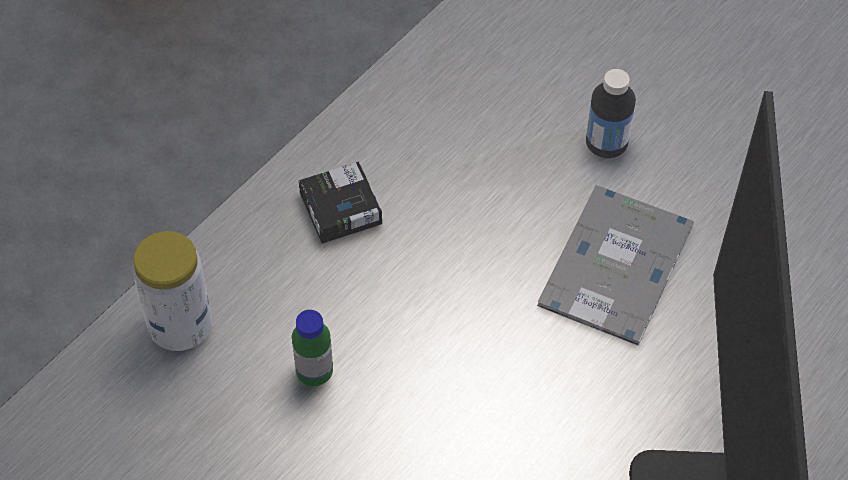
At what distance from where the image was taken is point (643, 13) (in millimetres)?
2202

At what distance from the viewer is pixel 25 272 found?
2852mm

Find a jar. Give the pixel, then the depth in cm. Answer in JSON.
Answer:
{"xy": [172, 290], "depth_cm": 180.3}

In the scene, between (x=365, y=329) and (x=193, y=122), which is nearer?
(x=365, y=329)

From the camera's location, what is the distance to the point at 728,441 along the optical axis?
1.66 m

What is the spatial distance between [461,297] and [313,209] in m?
0.21

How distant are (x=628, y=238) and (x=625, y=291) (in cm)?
7.6

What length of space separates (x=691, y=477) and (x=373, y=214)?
49.0cm

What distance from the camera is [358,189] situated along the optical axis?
6.573 feet

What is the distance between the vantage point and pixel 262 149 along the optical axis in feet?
9.85

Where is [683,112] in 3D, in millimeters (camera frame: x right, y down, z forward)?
(332, -163, 2109)

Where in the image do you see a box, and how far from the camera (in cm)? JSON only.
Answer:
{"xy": [340, 202], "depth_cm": 199.2}

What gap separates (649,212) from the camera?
6.596 ft

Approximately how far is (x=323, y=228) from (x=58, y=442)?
0.40 meters

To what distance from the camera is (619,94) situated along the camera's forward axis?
1982 mm

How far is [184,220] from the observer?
2914mm

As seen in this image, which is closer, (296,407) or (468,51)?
(296,407)

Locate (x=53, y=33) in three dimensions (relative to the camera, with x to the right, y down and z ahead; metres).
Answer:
(-0.708, -0.395, 3.154)

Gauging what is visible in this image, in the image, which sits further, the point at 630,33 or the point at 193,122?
the point at 193,122
